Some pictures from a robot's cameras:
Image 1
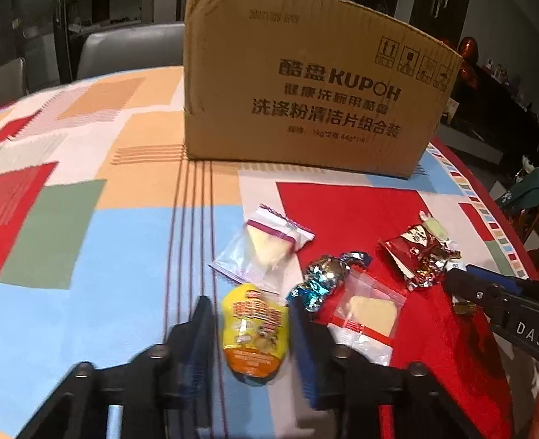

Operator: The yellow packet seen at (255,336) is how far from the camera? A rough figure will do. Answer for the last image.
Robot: Around 11 cm
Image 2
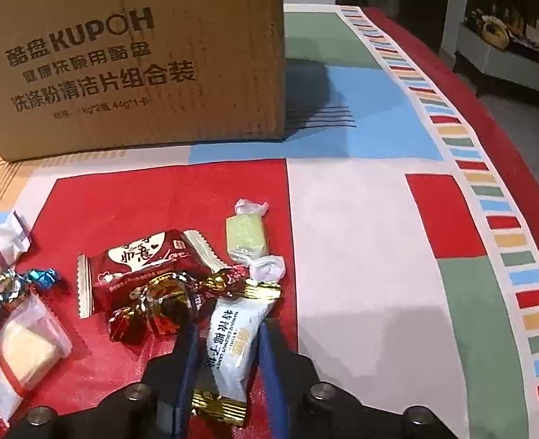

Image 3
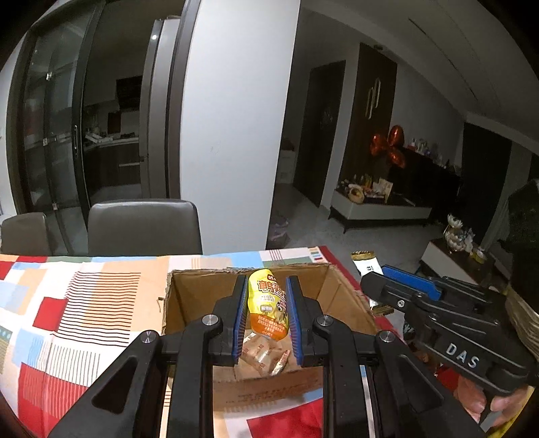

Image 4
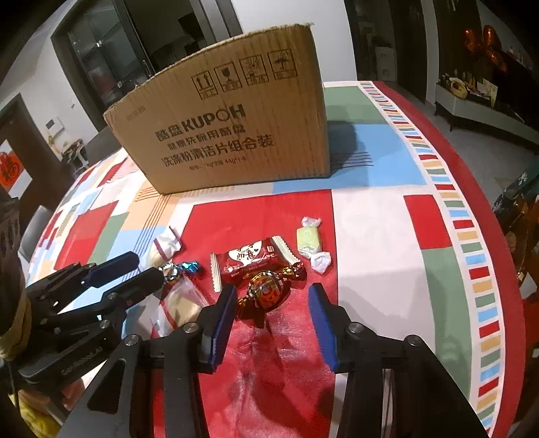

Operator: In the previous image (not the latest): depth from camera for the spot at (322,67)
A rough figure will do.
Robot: Around 230 cm
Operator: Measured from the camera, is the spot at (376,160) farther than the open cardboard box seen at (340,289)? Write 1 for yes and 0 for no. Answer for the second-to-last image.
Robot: 1
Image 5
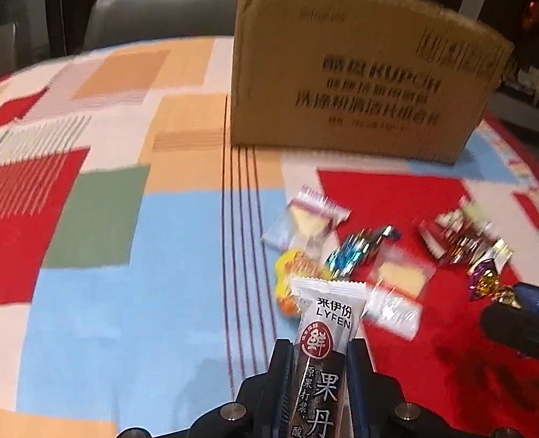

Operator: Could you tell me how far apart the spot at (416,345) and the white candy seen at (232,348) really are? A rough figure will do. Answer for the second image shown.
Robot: Around 8 cm
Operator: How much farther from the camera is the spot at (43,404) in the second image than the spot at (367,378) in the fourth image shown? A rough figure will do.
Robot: 5 cm
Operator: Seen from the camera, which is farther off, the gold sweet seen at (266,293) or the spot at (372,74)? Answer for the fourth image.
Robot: The spot at (372,74)
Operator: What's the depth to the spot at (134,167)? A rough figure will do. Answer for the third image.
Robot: Around 257 cm
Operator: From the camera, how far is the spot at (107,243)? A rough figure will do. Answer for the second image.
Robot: Around 16 cm
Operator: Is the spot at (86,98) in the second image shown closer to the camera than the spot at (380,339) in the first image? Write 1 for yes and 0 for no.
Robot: 0
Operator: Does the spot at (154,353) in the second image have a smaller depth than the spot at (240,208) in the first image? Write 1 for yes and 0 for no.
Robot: 1
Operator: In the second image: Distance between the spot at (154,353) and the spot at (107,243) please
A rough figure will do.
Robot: Around 7 cm
